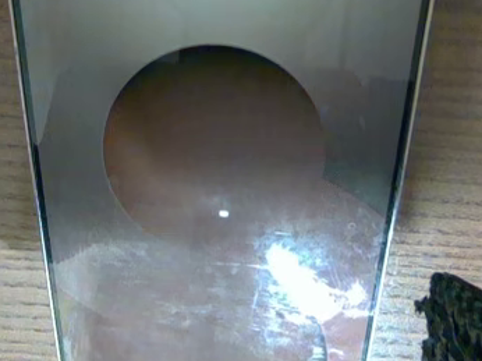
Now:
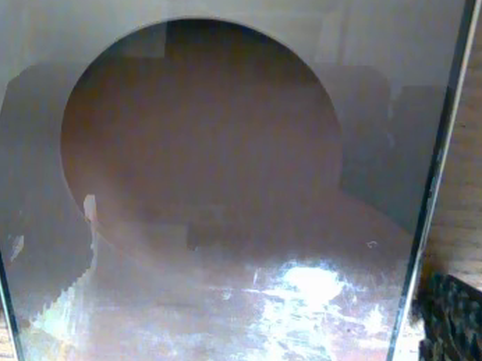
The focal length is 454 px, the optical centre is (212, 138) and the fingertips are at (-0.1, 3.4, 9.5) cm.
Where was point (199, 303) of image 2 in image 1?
[210, 277]
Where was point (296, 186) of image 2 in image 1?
[288, 177]
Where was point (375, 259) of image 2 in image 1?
[354, 239]
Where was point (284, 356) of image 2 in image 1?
[281, 324]
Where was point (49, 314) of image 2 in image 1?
[84, 287]
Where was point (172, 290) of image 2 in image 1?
[187, 265]
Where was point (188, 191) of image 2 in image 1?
[202, 182]
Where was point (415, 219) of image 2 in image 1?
[386, 205]
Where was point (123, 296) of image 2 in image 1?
[146, 270]
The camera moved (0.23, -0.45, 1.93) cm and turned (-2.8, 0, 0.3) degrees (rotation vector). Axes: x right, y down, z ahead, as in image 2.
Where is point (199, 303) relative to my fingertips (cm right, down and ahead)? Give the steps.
In image 1: (210, 277)
Lens distortion: small
Without the rotation = (210, 277) rotated by (2.8, 0, -0.3) degrees = (211, 253)
Disparity in y = 253 - 303 = -50 px
Pixels from centre = 253 - 138 = 115 px
Depth = (focal length · move down - pixels from centre · move ahead) / disparity = (454 · (-0.45) - 115 · 1.93) / (-50) = (-204.3 - 221.95) / (-50) = -426.25 / (-50) = 8.5 cm
Right of the camera = (x - centre x) · depth / focal length = (199 - 212) · 8.5 / 454 = -0.2 cm
Down from the camera = (y - centre y) · depth / focal length = (303 - 138) · 8.5 / 454 = 3.1 cm
From the fingertips = (right, down, depth) - fingertips = (-0.2, 3.1, 8.5) - (-0.1, 3.4, 9.5) = (-0.1, -0.3, -1.0) cm
Would the fingertips close on that exact spot? yes
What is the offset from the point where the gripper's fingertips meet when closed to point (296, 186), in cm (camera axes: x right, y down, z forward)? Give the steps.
In image 1: (288, 177)
Lens distortion: small
Without the rotation = (288, 177) rotated by (2.8, 0, -0.3) degrees = (288, 154)
Disparity in y = 154 - 186 = -32 px
Pixels from centre = 154 - 138 = 16 px
Depth = (focal length · move down - pixels from centre · move ahead) / disparity = (454 · (-0.45) - 16 · 1.93) / (-32) = (-204.3 - 30.88) / (-32) = -235.18 / (-32) = 7.3 cm
Right of the camera = (x - centre x) · depth / focal length = (296 - 212) · 7.3 / 454 = 1.4 cm
Down from the camera = (y - centre y) · depth / focal length = (186 - 138) · 7.3 / 454 = 0.8 cm
From the fingertips = (right, down, depth) - fingertips = (1.4, 0.8, 7.3) - (-0.1, 3.4, 9.5) = (1.5, -2.6, -2.2) cm
Would the fingertips close on that exact spot? no
